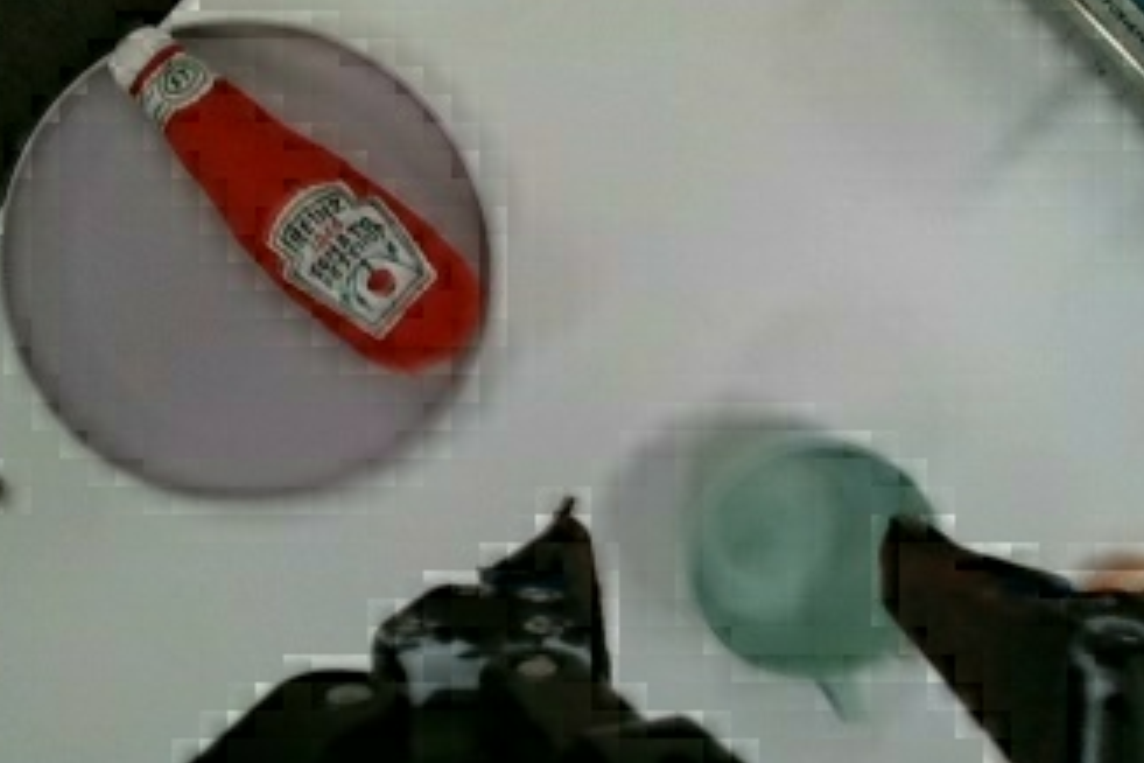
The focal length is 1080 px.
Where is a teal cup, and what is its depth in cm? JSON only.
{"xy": [806, 603], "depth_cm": 53.7}
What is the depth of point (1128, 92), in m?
0.55
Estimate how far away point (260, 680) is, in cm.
52.8
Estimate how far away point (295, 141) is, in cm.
49.0
